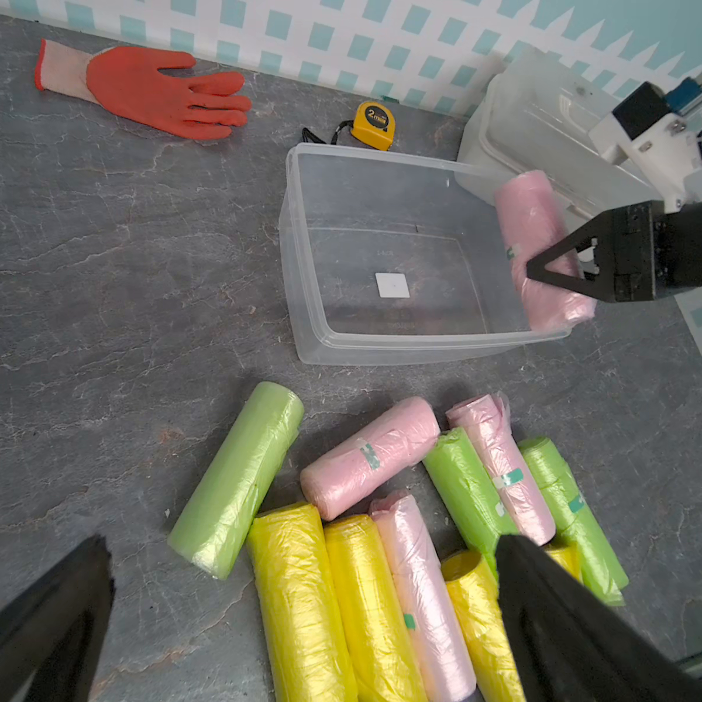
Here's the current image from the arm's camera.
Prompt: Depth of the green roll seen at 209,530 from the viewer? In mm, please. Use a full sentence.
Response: The photo places the green roll seen at 209,530 at a depth of 284 mm.

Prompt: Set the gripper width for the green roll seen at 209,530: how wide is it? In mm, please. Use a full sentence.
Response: Width-wise, the green roll seen at 209,530 comes in at 48 mm.

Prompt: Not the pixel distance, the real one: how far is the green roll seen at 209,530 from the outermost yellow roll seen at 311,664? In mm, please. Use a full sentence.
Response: The 3D distance between the green roll seen at 209,530 and the outermost yellow roll seen at 311,664 comes to 110 mm.

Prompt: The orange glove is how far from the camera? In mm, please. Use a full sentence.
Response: The estimated depth of the orange glove from the camera is 437 mm.

